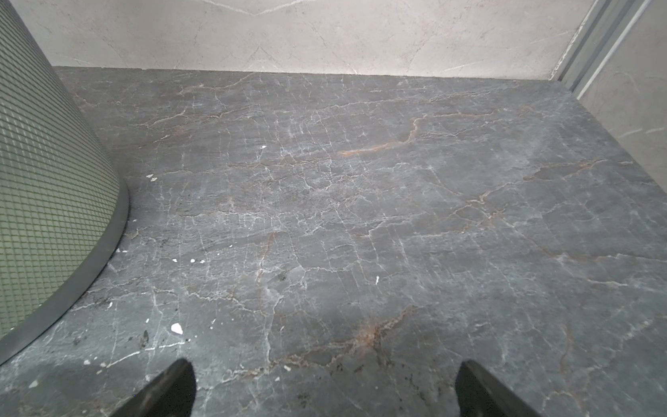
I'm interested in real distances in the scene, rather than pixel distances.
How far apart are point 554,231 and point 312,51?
36.0 cm

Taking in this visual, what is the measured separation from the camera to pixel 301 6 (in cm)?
36.3

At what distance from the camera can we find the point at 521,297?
184 mm

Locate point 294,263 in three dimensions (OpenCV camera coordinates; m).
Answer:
(-0.029, 0.038, 0.198)

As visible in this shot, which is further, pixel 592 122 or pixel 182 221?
pixel 592 122

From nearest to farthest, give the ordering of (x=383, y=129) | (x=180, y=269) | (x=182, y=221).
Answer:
(x=180, y=269), (x=182, y=221), (x=383, y=129)

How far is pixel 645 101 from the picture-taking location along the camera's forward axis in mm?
324

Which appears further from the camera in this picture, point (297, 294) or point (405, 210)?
point (405, 210)

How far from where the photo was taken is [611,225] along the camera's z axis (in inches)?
8.83

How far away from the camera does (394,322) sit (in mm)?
172

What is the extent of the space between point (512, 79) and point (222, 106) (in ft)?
1.27

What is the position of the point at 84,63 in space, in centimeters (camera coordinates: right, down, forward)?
(-38.0, -20.8, 40.8)

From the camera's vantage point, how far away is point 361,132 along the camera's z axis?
11.83 inches

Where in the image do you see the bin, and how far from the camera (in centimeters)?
[22,184], 14.4 centimeters

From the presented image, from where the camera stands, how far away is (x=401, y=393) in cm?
14.7

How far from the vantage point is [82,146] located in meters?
0.19

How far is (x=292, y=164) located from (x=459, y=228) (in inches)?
6.31

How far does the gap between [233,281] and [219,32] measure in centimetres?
35.7
